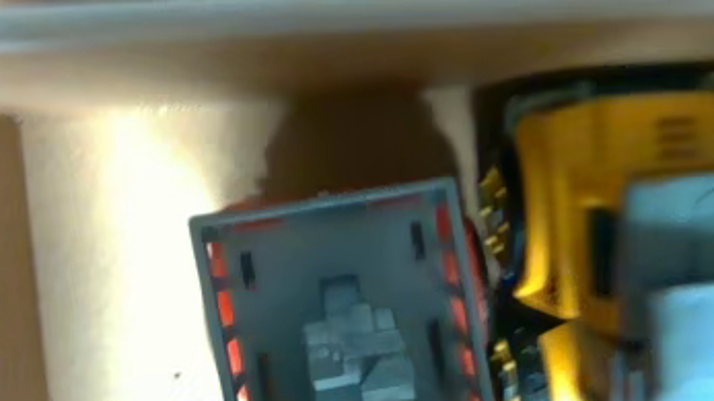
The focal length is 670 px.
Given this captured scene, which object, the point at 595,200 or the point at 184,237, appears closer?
the point at 595,200

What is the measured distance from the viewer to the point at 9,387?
0.157m

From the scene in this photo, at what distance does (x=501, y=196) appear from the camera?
0.488ft

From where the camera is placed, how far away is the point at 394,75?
0.135 m

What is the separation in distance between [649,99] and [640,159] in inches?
0.52

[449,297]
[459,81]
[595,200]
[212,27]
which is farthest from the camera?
[459,81]

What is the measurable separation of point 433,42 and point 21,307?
125mm

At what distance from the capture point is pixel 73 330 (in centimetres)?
17.5

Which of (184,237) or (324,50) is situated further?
(184,237)

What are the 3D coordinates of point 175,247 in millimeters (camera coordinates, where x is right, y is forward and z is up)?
(-46, 173, -12)

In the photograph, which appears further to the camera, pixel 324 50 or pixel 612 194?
pixel 612 194

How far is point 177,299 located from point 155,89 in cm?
6.0

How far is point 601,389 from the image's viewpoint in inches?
4.51

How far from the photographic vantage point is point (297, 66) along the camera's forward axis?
114mm

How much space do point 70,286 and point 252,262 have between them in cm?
9.3

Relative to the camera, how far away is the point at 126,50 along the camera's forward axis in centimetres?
8.8

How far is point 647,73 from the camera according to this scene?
13.5cm

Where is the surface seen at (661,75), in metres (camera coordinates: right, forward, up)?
(0.063, 0.134, 0.026)

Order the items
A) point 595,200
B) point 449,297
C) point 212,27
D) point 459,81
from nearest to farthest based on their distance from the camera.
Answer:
point 212,27, point 449,297, point 595,200, point 459,81

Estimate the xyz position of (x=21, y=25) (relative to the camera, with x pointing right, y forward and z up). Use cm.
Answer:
(-3.8, 7.9, 2.0)

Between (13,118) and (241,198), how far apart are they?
0.058m

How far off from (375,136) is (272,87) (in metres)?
0.036

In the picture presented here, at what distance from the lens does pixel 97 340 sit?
0.175m
